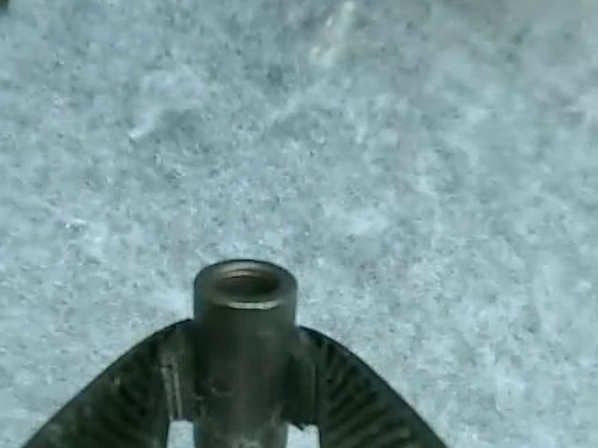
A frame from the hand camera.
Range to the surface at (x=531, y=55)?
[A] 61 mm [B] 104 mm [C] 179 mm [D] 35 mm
C
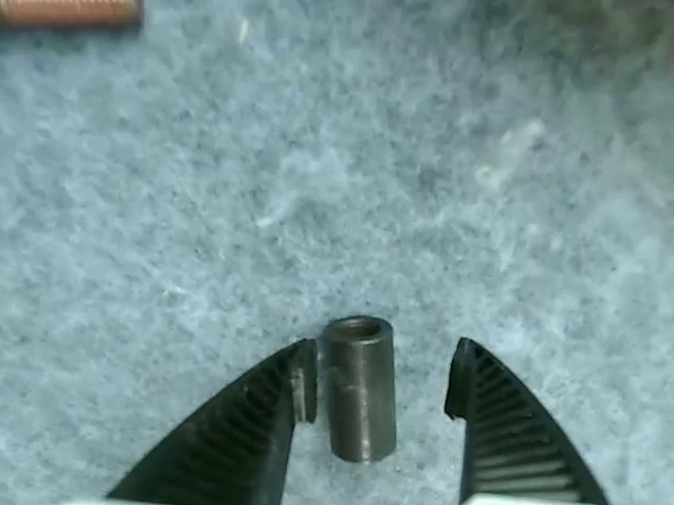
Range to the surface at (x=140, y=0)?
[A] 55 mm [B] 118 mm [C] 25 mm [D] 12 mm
B
